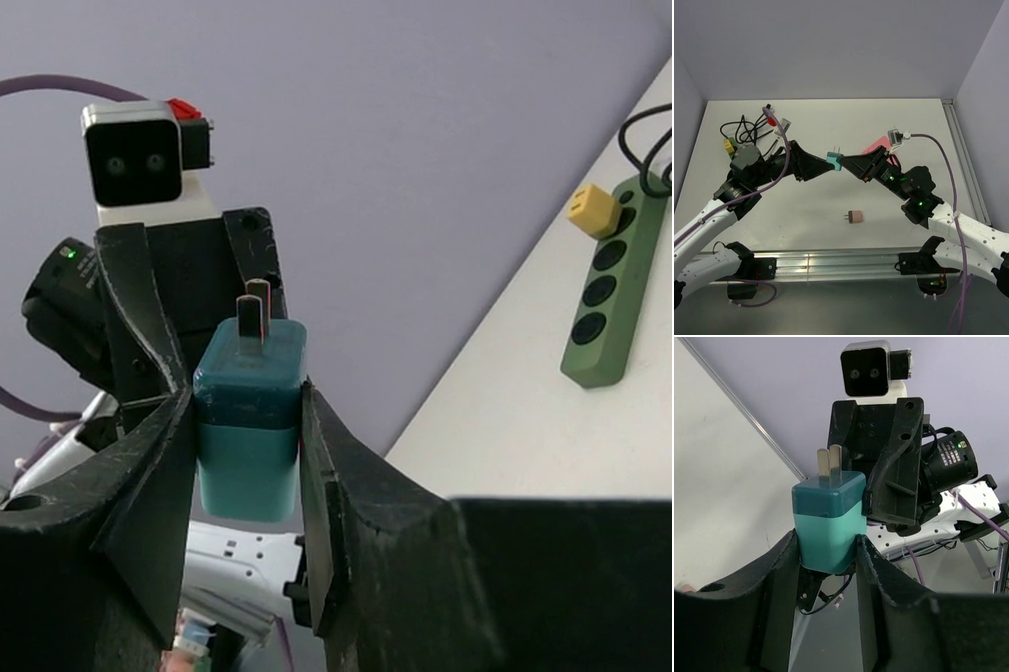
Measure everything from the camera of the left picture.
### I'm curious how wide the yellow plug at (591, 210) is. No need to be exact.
52 millimeters

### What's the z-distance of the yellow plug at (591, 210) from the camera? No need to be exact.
558 millimeters

